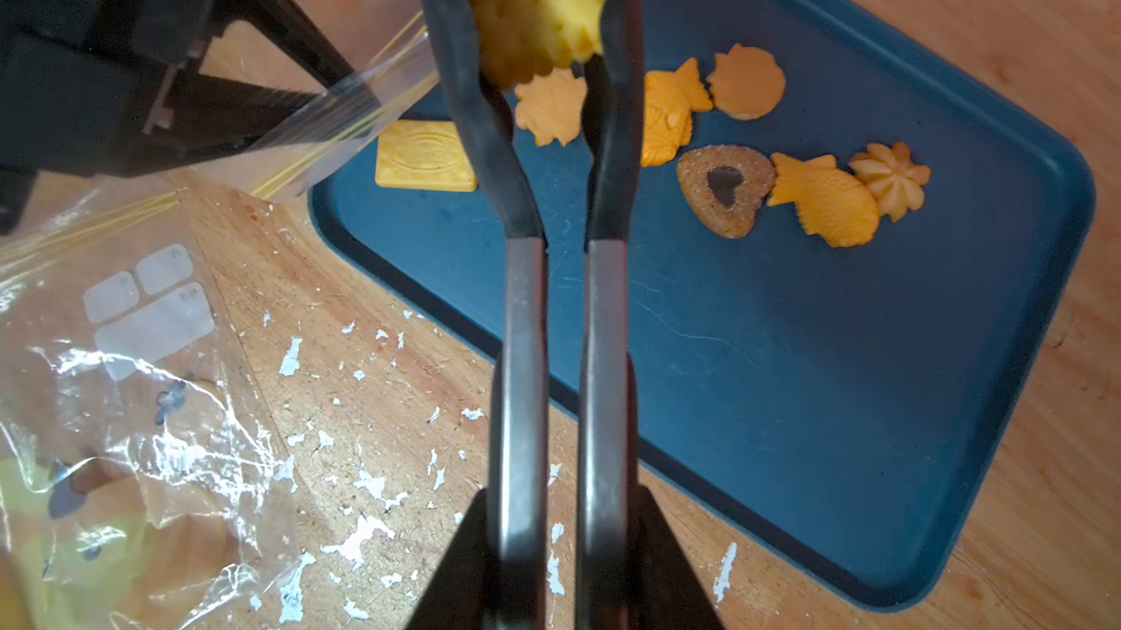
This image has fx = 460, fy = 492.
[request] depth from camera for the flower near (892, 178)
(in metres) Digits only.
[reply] 0.255
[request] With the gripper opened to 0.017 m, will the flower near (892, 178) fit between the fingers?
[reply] no
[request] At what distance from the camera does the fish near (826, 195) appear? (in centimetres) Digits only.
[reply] 24.9
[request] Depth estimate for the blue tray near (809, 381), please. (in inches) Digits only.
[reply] 10.0
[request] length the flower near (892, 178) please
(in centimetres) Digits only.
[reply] 4.3
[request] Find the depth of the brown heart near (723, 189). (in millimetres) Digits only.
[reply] 253
